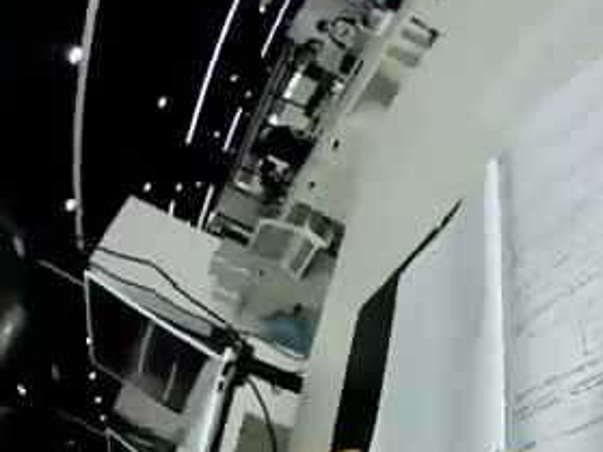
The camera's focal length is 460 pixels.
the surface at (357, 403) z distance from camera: 0.440 m.
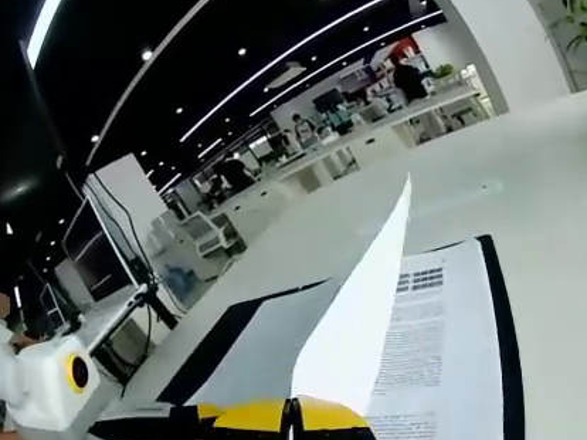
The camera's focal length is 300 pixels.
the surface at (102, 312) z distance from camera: 0.605 m.
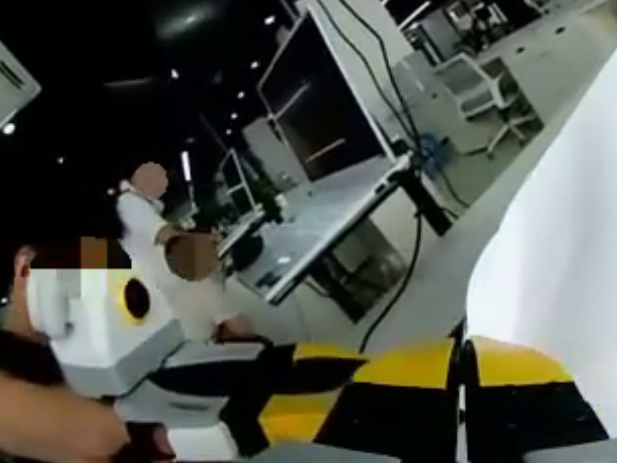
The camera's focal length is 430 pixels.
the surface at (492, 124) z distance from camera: 3.002 m.
